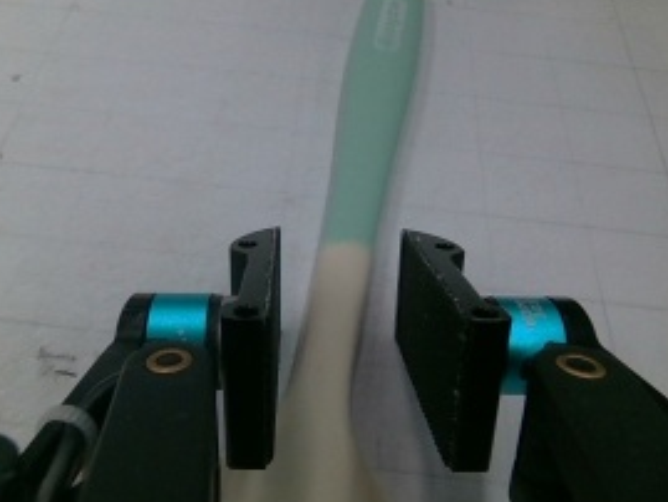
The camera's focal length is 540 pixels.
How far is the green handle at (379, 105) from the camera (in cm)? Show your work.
Real size: about 1.7 cm
Edge pixels: (342, 98), (405, 111)
Size in the image = sqrt((405 - 342)^2 + (111 - 98)^2) = 64 px
Distance from the camera = focal length * real size / size in the image = 540 * 1.7 / 64 = 14.3 cm
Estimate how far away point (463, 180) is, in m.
0.13
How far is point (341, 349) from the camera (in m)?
0.11
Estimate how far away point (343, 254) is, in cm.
11.8
